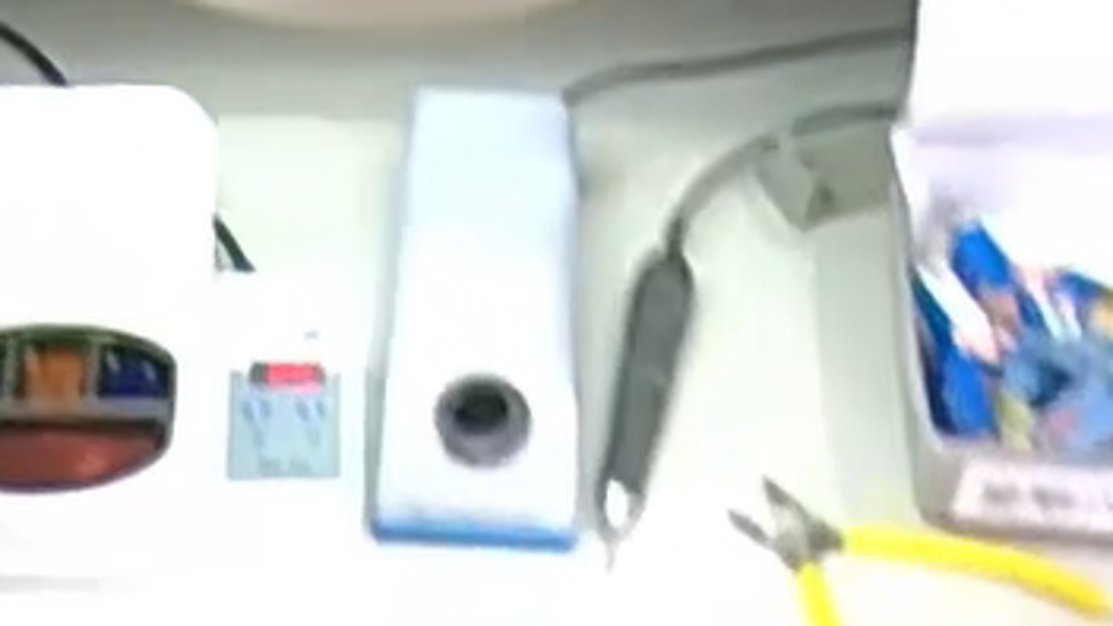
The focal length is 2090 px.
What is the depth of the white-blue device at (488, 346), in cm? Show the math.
Endpoints: (476, 90), (473, 542)
Actual size ≈ 20.1 cm
Size in the image = √((476 - 473)² + (542 - 90)²) = 452 px
Depth = focal length · actual size / size in the image = 2090 · 20.1 / 452 = 92.9 cm
